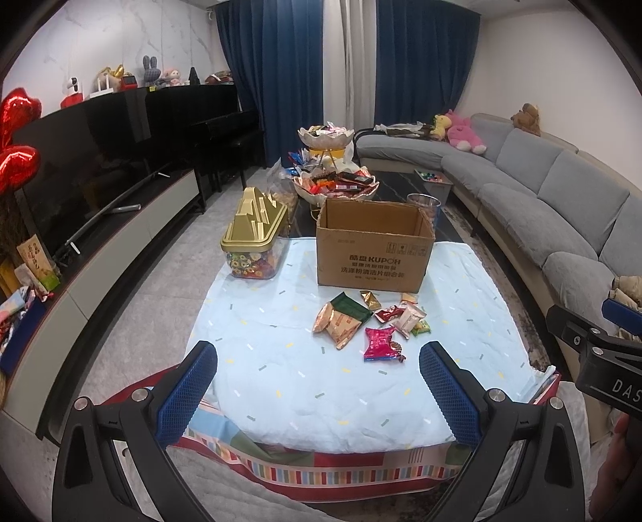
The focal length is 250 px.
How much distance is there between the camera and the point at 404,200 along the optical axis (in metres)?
0.930

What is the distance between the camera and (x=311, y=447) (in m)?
0.301

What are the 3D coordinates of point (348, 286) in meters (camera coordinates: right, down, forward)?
(0.067, 0.029, 0.550)

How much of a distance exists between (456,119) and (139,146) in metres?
3.053

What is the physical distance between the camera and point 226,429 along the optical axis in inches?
12.14

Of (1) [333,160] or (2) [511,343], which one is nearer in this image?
(2) [511,343]

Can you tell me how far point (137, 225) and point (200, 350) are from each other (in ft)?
4.609

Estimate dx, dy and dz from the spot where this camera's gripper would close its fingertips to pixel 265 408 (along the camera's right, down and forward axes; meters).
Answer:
(-0.083, 0.183, 0.216)

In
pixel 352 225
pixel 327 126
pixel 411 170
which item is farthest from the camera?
pixel 411 170

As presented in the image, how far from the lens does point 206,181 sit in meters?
2.002

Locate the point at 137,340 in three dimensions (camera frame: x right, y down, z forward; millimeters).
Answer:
(-860, 319, 910)

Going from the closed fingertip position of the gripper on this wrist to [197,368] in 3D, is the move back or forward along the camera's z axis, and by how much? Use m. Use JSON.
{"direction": "back", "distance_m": 0.044}

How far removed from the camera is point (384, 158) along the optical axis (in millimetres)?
1918

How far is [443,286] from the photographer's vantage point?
1.791ft

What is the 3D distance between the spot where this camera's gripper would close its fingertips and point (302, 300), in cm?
40.1

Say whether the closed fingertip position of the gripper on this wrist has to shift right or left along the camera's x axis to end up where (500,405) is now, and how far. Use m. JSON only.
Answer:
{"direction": "right", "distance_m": 0.060}

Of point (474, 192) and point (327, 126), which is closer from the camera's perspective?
point (327, 126)

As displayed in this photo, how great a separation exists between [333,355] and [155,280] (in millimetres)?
1277

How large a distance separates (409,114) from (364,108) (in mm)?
529

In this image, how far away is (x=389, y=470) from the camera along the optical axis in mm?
357

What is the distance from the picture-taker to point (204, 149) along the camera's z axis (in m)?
1.646

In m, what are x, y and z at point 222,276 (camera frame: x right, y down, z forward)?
(-0.244, 0.010, 0.594)

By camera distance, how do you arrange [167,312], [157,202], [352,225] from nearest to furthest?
[352,225] → [167,312] → [157,202]

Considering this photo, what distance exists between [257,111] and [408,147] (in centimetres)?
175.8

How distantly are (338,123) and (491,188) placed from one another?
1858 mm

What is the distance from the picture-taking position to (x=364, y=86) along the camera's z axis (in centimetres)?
214.5

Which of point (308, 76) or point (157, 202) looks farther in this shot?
point (308, 76)
